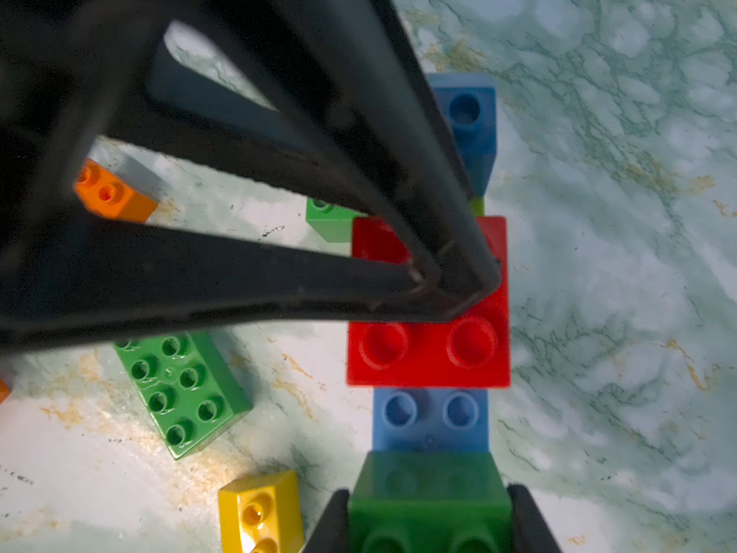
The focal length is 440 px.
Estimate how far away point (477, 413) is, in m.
0.103
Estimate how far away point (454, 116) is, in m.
0.102
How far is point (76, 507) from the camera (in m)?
0.203
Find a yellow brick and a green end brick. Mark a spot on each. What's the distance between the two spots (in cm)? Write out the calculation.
Yellow brick: at (262, 525), depth ≈ 17.4 cm
Green end brick: at (428, 505), depth ≈ 8.4 cm
Gap across the image ≈ 8.2 cm
Depth gap = 17.4 - 8.4 = 9.0 cm
Straight-line distance = √(gap across the image² + depth gap²) = √(8.2² + 9.0²) = 12.2 cm
